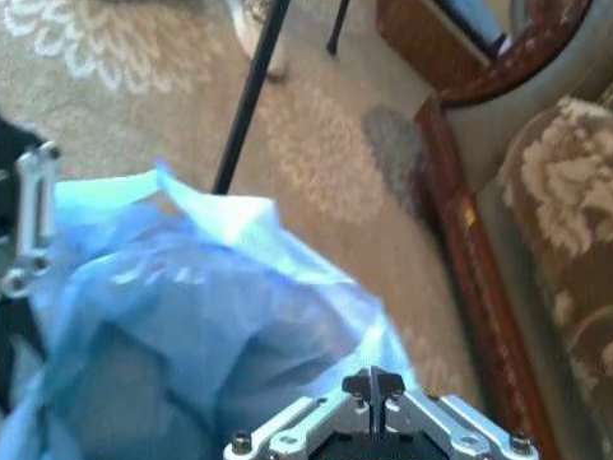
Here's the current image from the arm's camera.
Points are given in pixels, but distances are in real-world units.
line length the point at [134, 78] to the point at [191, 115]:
0.101 metres
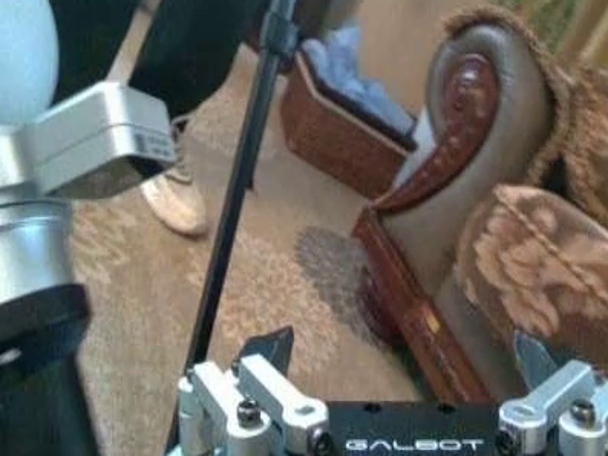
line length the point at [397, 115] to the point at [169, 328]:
1.158 metres
